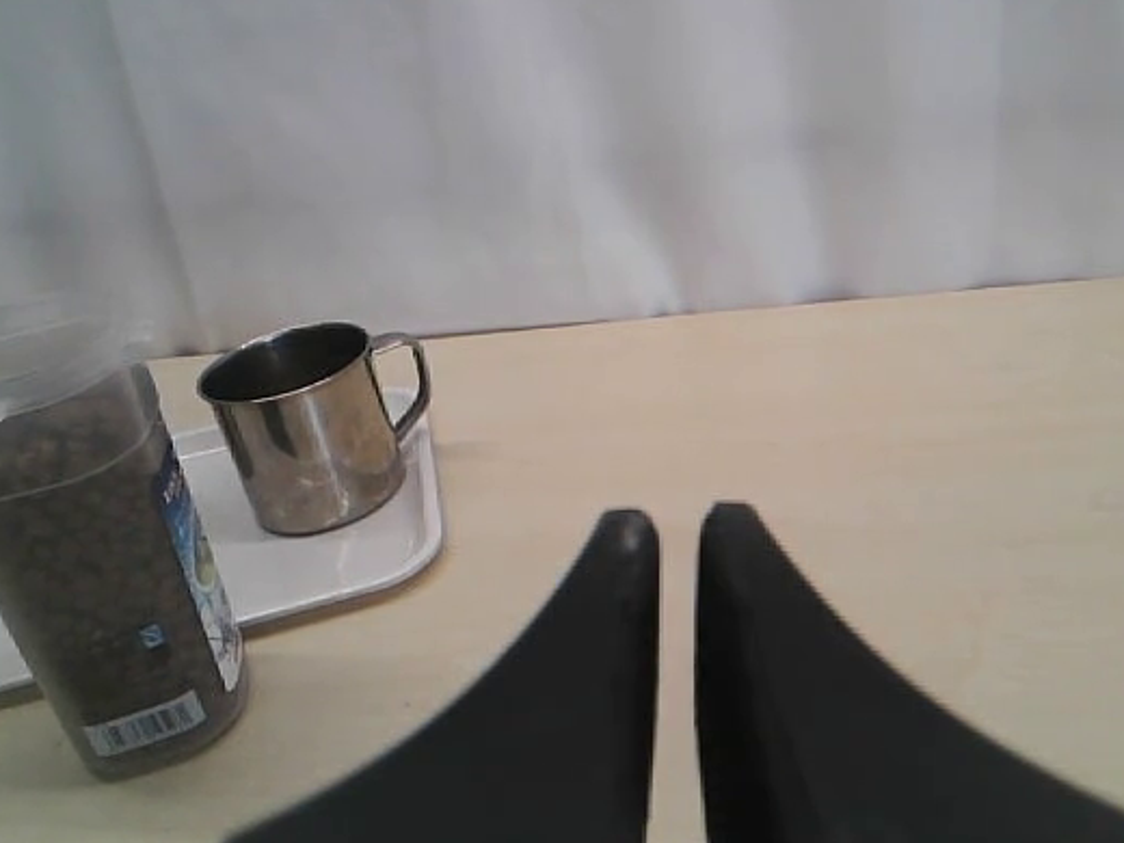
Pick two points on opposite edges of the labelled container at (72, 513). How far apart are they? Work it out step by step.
Actual size: about 18.5 cm
Edge pixels: (3, 309), (158, 765)
Size in the image = sqrt((158 - 3)^2 + (765 - 309)^2) = 482 px
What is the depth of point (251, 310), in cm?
80.3
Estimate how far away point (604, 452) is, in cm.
60.7
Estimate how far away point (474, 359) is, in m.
0.754
